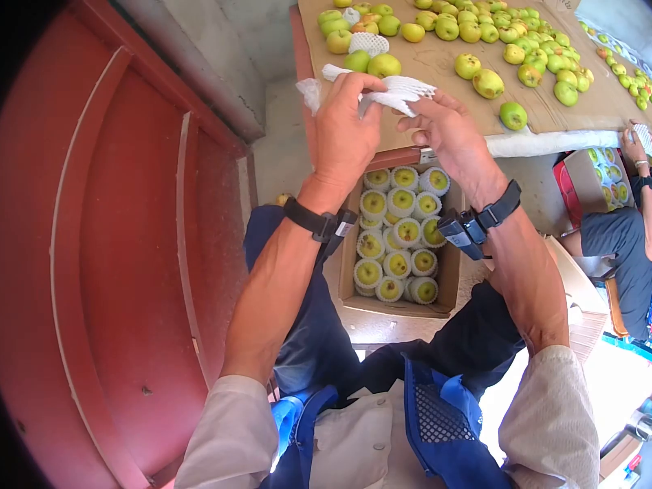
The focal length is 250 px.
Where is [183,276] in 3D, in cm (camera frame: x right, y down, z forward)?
(-30.8, 6.6, 47.3)

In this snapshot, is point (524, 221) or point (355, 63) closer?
point (524, 221)

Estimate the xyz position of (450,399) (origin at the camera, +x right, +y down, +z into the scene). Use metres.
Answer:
(0.157, 0.203, 0.249)

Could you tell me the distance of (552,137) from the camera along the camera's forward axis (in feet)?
1.090

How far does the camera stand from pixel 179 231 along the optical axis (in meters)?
0.490

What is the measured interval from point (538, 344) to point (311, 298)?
0.329 metres

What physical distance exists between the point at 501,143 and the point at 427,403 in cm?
45.7

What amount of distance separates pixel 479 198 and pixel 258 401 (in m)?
0.347

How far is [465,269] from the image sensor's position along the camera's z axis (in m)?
0.712

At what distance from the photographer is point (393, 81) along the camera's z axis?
0.857 ft

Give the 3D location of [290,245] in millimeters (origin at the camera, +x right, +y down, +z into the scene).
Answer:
(-41, 1, 285)

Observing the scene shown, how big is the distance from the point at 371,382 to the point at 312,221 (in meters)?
0.323

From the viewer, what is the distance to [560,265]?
0.471 metres

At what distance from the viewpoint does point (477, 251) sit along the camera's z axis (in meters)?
0.269

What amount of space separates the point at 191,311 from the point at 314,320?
281 millimetres

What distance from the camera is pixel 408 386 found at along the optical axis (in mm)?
287

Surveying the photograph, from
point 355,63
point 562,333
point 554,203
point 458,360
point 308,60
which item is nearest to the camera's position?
point 562,333

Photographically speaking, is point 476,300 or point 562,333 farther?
point 476,300

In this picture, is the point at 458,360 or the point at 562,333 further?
the point at 458,360

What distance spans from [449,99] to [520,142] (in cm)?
24.5

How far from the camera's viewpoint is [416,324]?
74.5 cm

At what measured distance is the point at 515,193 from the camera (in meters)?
0.224

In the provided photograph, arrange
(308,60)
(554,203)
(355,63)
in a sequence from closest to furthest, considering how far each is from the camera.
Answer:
(355,63)
(308,60)
(554,203)
